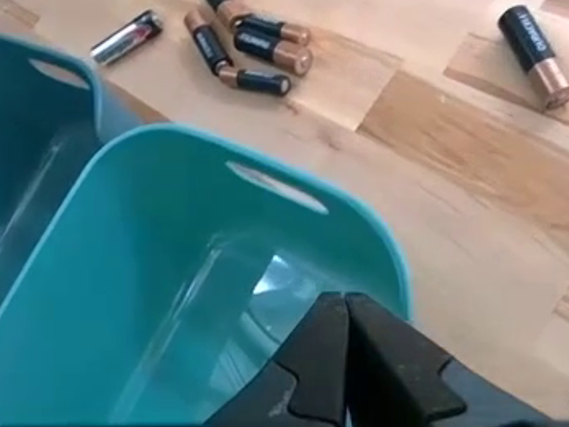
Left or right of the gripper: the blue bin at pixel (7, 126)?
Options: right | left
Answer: left
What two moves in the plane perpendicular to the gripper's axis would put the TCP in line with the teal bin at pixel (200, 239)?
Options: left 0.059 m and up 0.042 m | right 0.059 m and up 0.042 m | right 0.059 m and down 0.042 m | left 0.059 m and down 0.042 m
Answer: left 0.059 m and down 0.042 m
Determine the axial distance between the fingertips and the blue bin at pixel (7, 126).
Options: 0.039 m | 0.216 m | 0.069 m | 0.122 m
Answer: 0.216 m
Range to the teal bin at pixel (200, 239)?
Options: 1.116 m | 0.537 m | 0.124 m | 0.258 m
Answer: 0.258 m
